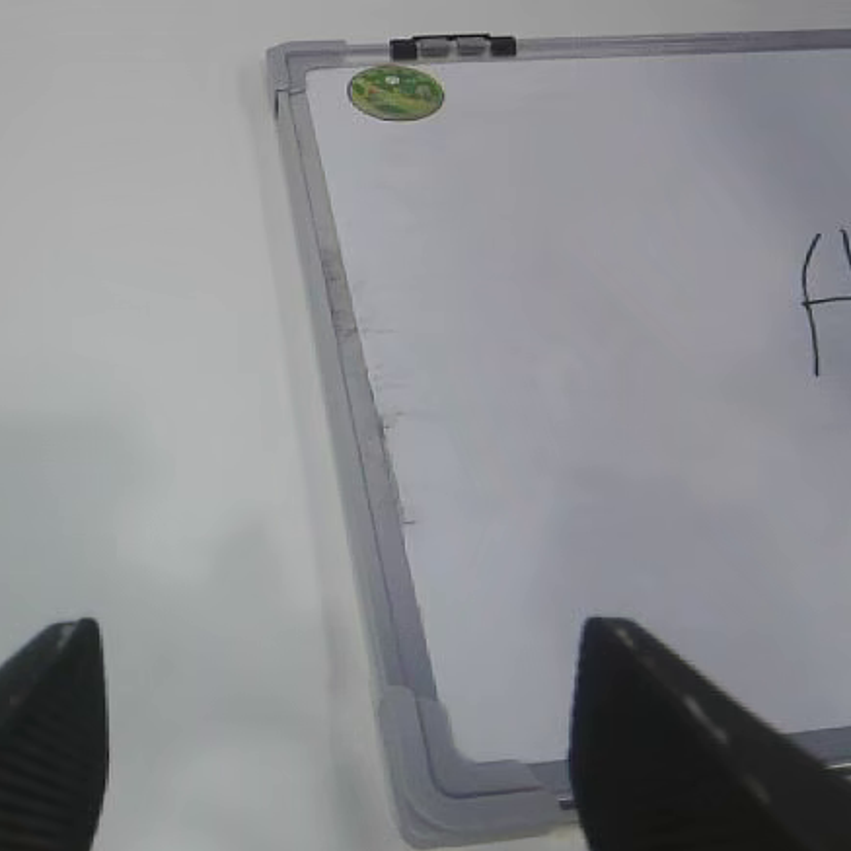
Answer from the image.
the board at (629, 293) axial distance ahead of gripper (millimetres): 341
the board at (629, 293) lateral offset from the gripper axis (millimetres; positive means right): +139
